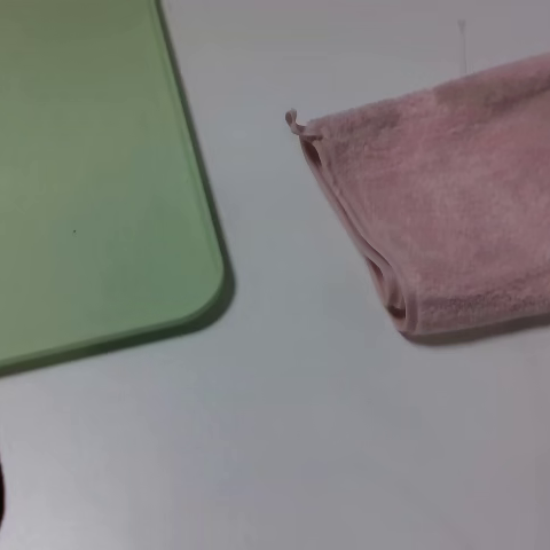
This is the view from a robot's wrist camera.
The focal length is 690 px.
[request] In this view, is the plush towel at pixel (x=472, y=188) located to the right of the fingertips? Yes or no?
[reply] yes
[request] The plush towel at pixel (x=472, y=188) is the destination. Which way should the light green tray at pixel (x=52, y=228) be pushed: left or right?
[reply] right
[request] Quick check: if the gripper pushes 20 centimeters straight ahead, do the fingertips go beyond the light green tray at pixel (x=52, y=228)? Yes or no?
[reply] no
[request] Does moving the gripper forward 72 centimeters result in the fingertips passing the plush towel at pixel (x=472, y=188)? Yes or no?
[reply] yes
